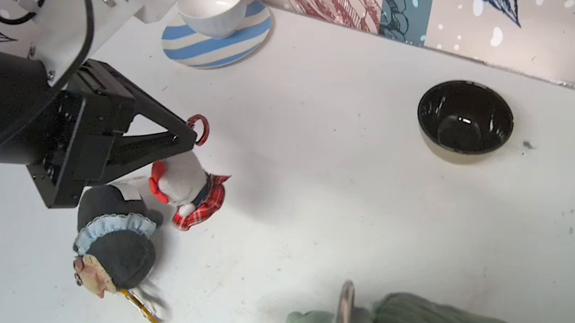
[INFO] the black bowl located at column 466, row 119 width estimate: 11.4 centimeters.
